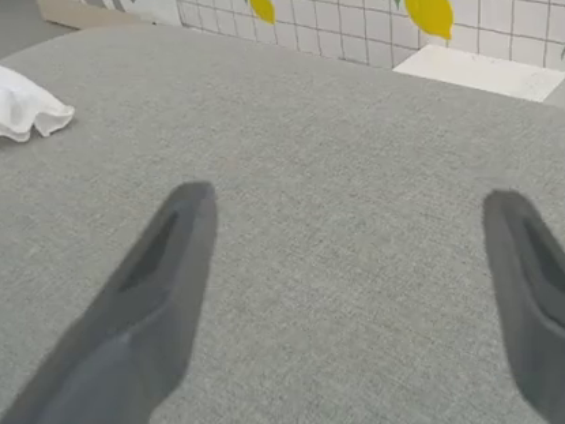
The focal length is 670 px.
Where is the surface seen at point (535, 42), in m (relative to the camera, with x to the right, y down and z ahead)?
(0.338, -0.224, 0.856)

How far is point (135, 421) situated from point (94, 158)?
302 mm

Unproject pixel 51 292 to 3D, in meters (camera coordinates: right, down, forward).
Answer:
(-0.094, 0.032, 0.287)

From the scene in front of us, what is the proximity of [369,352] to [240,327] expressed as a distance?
0.162 feet

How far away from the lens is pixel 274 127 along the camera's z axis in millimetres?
375

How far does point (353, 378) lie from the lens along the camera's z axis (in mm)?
227

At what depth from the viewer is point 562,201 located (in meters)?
0.288

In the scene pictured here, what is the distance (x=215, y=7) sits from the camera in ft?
4.074

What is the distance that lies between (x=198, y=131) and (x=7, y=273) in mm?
128

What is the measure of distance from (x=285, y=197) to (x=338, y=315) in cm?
8.2

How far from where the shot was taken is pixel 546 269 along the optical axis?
0.089 metres

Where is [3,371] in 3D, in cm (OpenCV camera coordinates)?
(-10.0, 5.7, 25.7)

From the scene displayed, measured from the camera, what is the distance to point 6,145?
1.323 ft

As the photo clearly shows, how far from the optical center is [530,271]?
0.293 ft

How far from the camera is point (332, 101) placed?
1.300 ft

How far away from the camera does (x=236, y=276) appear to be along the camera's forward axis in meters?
0.276

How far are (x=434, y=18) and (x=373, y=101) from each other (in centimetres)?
61.3

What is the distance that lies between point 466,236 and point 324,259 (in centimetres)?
5.9
